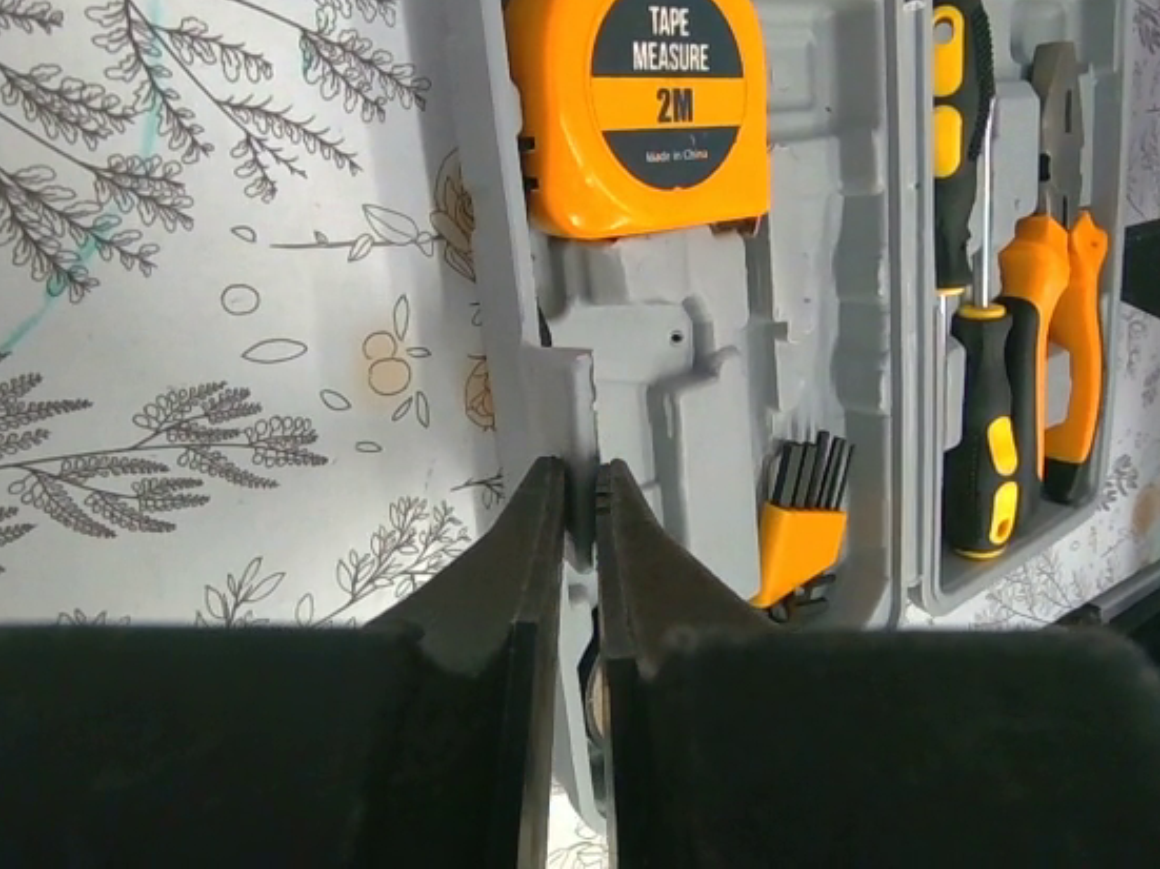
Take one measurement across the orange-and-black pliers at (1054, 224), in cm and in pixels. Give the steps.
True size ≈ 16.3 cm
Edge pixels: (1046, 494), (1061, 42)
Size in pixels = √((1061 − 1046)² + (494 − 42)²) = 452 px
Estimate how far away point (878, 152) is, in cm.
21.4
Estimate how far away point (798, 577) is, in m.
0.23
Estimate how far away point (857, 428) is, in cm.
23.5
